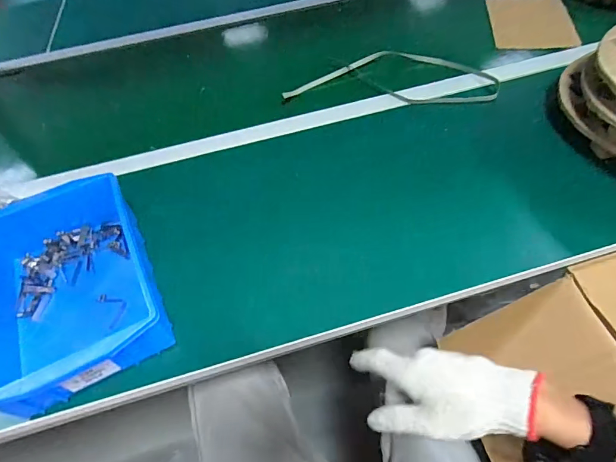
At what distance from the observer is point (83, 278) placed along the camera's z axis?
50.6 cm

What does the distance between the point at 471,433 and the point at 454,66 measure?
0.601 meters

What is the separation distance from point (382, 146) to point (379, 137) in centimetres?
1.6

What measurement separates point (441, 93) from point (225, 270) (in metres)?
0.472

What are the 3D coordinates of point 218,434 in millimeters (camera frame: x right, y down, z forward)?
(-112, 257, 508)

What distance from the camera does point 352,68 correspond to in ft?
2.431

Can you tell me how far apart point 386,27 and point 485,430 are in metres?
0.806

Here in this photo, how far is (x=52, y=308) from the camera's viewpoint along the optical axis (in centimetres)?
48.5

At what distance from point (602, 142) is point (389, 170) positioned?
0.304 meters

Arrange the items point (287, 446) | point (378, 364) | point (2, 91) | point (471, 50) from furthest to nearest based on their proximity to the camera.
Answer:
point (2, 91)
point (471, 50)
point (287, 446)
point (378, 364)

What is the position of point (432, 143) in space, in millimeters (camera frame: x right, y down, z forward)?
(214, -150, 678)

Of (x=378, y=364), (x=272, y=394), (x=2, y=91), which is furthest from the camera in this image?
(x=2, y=91)

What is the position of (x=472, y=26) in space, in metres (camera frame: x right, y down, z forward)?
(0.333, -0.412, 0.800)

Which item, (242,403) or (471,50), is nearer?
(242,403)

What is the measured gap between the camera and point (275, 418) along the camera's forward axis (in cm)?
52.7

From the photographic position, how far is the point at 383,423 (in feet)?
1.297

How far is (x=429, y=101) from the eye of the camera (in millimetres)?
670

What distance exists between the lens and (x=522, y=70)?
648 mm

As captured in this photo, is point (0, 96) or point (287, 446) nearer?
point (287, 446)

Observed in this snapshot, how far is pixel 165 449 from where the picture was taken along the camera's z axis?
104.9 cm

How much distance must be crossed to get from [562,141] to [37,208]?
717 millimetres

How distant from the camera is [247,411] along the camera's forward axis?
1.707ft

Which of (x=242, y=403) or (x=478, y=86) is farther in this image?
(x=478, y=86)
